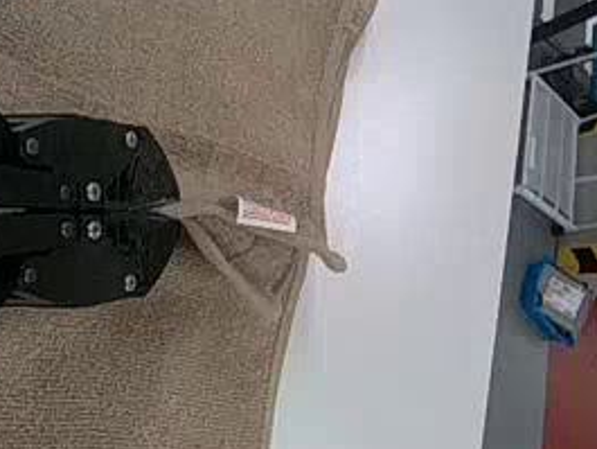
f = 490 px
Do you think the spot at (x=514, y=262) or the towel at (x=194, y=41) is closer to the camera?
towel at (x=194, y=41)
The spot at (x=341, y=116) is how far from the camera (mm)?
318
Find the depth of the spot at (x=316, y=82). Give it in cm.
28.7
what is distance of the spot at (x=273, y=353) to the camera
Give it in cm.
25.1
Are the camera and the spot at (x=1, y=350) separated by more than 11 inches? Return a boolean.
False
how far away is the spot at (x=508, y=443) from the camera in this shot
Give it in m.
1.631
